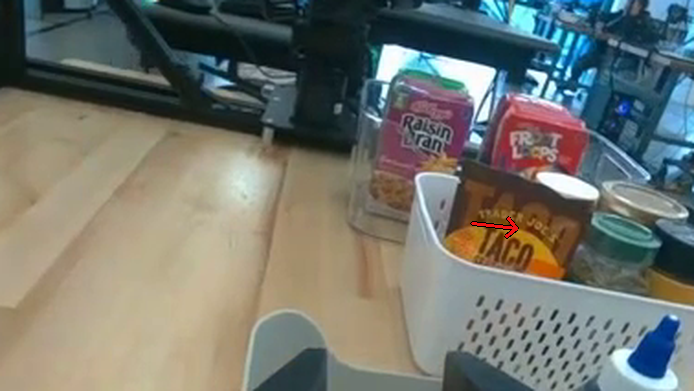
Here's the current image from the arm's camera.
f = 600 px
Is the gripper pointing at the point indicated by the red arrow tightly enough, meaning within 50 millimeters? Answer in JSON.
{"estimate": false}
